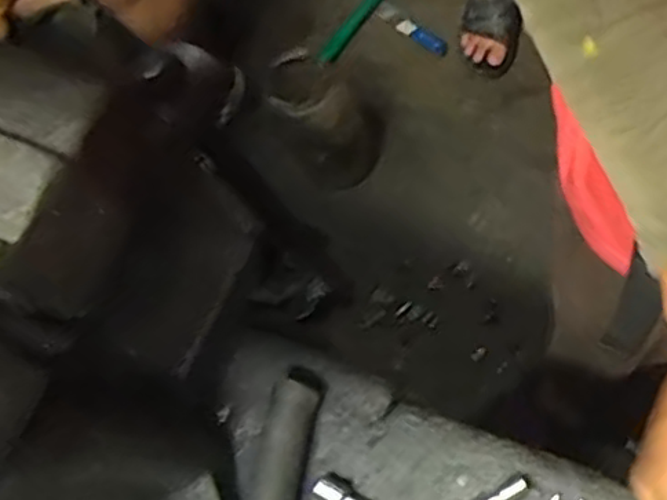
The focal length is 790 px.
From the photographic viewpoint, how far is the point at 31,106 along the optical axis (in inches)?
12.50

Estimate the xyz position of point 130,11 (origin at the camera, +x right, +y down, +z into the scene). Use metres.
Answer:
(-0.280, -0.348, 1.318)

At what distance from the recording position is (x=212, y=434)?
503mm

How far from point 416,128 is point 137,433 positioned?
1232mm

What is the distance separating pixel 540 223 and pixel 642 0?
1.151 m

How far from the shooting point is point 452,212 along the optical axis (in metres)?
1.512

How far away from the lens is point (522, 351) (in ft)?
4.427

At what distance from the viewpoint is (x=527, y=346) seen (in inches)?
53.23

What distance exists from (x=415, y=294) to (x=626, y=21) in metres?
1.143

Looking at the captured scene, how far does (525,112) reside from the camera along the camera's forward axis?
1.530 meters

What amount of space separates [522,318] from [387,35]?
69.0 cm

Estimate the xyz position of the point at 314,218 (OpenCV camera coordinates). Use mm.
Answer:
(-23, -57, 1564)

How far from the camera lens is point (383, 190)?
1.568 metres

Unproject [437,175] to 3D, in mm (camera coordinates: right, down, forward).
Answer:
(208, -144, 1550)

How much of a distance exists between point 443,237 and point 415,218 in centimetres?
6.7

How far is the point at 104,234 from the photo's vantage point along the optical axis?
0.318 m

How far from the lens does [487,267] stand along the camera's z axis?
56.68 inches

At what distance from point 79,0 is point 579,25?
5.073 feet
